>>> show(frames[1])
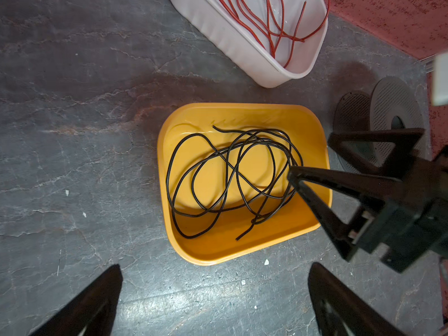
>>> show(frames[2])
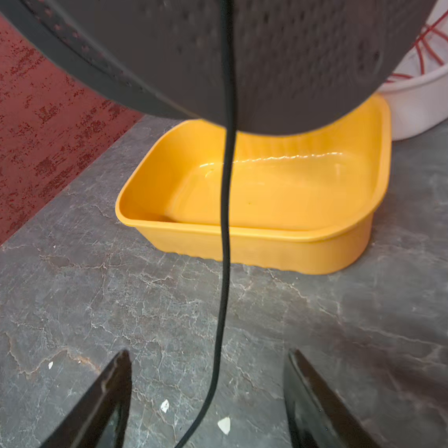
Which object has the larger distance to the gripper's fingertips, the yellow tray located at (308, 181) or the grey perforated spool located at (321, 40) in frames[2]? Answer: the yellow tray
